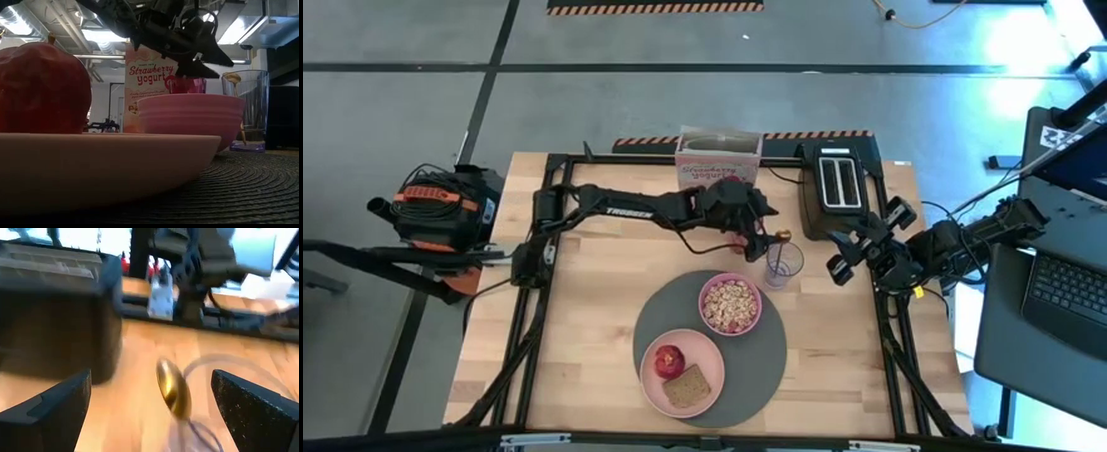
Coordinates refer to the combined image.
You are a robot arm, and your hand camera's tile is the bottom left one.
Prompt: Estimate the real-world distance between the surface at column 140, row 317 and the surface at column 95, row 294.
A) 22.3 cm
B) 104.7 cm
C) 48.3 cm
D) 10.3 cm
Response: A

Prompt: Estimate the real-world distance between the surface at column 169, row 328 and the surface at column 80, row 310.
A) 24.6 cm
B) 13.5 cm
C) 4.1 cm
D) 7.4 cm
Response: A

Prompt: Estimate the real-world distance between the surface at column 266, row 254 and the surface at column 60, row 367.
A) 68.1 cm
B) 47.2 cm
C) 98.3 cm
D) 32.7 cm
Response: A

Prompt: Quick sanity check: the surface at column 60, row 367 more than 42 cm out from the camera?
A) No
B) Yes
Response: A

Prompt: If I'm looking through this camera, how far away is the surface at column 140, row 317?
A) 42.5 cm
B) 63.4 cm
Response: A

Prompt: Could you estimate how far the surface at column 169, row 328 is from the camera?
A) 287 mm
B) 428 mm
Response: B

